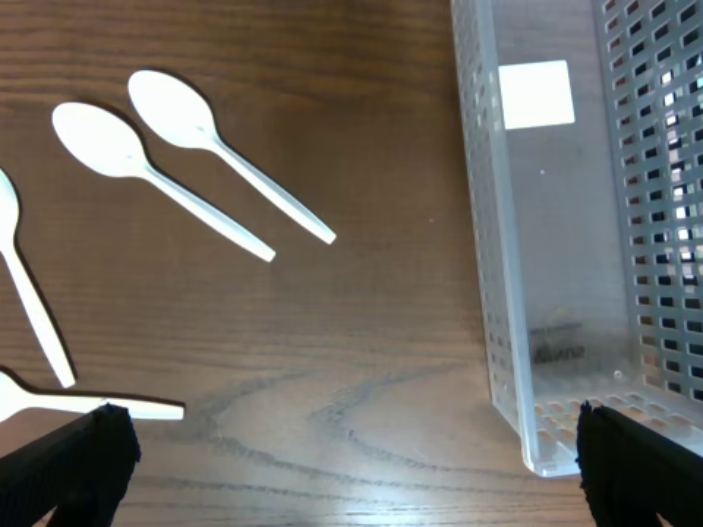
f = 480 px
Operator: My hand camera: how far up or down to the white plastic spoon at x=98, y=136 from my aim in centimeters? Round it.
Robot: up 1
Operator: lateral offset of the white plastic spoon at x=98, y=136 from the end effector's fingertips. In centimeters, please. Round it.
Robot: left 17
Operator: Give the horizontal offset in the image from the fingertips to the white basket at x=618, y=299. In centimeters, please. Round it.
Robot: right 19
Operator: What forward distance along the gripper's axis separates the fingertips from the white basket at x=618, y=299 in centimeters? Round it.
Robot: 22
Operator: What is the depth value of the white plastic spoon at x=98, y=136 in centimeters? Round it.
Robot: 32
